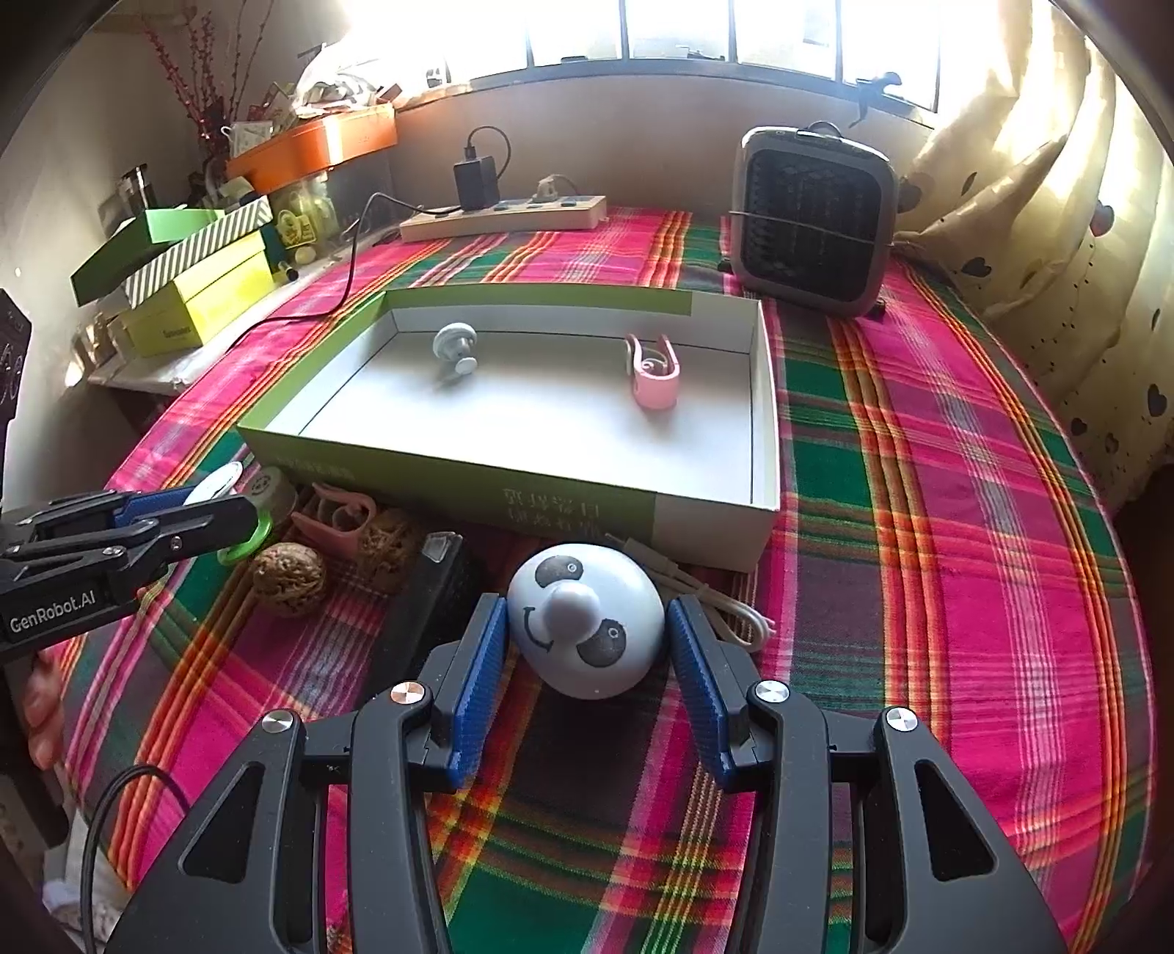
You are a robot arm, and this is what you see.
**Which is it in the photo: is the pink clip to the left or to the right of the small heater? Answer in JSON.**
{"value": "left"}

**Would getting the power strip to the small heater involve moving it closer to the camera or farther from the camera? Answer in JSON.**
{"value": "closer"}

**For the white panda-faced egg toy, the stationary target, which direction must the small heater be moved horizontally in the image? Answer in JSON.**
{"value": "left"}

